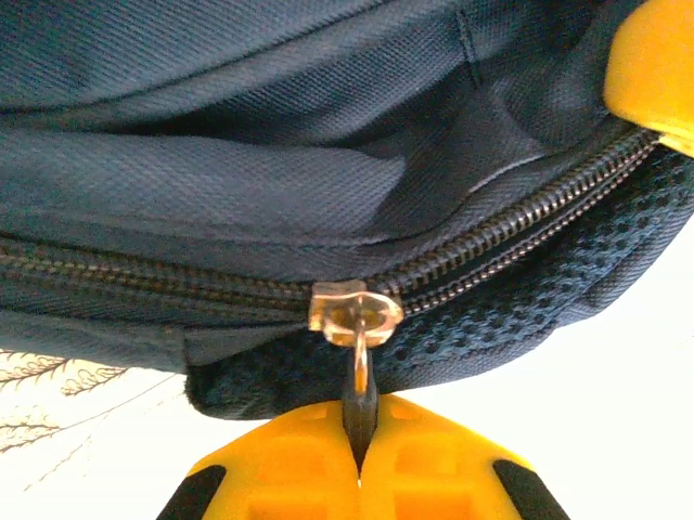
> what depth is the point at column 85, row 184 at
Roughly 7.0 centimeters from the viewpoint.
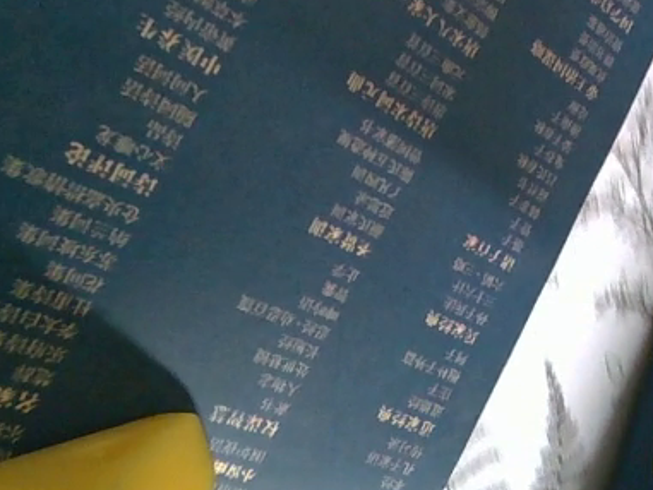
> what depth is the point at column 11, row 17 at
Roughly 7.6 centimeters from the viewpoint.
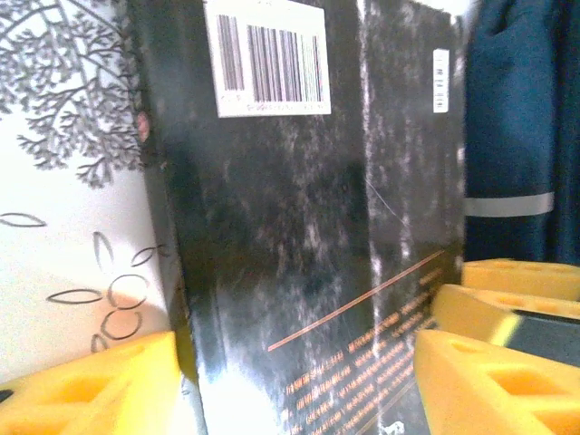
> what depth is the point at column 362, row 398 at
Roughly 13.0 centimeters from the viewpoint.
